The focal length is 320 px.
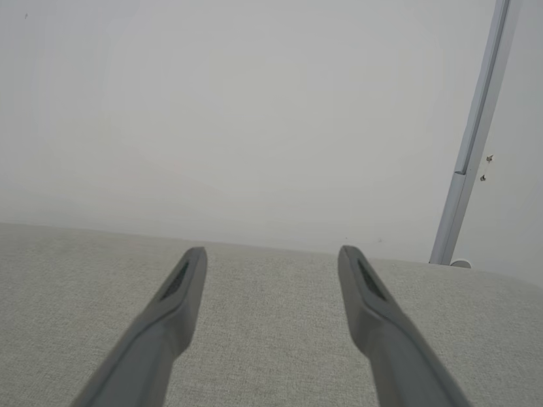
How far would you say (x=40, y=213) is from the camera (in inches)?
26.39

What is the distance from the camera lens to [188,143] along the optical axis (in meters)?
0.591

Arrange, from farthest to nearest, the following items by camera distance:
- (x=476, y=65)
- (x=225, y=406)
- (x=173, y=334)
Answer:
(x=476, y=65)
(x=225, y=406)
(x=173, y=334)

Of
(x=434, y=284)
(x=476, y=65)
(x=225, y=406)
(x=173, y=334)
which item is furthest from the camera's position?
(x=476, y=65)

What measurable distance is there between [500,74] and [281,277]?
1.638 ft

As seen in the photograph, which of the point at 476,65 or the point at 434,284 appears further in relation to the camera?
the point at 476,65

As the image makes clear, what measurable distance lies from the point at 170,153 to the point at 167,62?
0.517 feet

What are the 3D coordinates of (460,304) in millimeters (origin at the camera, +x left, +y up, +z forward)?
(-224, -119, 387)

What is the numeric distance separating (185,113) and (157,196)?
0.578 feet

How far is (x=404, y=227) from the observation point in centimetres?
62.9

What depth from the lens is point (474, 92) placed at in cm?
54.8

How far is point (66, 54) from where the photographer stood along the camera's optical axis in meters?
0.547

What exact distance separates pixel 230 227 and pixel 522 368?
48.2cm

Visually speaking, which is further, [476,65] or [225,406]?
[476,65]

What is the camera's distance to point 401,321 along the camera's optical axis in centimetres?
7.5

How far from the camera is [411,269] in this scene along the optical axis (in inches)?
17.76

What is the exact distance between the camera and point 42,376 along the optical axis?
0.840 feet

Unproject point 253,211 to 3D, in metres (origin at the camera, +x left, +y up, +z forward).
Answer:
(0.035, -0.017, 0.634)

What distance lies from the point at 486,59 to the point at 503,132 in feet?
0.448

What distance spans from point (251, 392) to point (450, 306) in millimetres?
257

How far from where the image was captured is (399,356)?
69 mm

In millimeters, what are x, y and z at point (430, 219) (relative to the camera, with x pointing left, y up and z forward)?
(-300, -31, 622)

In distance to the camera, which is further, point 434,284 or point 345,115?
point 345,115
